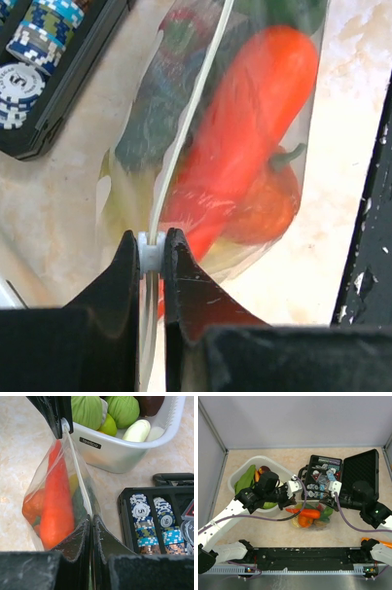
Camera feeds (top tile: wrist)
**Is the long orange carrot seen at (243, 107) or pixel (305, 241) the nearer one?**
The long orange carrot seen at (243, 107)

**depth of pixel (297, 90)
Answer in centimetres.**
19.6 centimetres

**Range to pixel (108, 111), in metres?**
0.361 metres

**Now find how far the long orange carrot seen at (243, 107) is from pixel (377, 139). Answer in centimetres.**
23.5 centimetres

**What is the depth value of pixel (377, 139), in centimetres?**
37.8 centimetres

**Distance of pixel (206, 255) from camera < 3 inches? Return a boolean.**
False

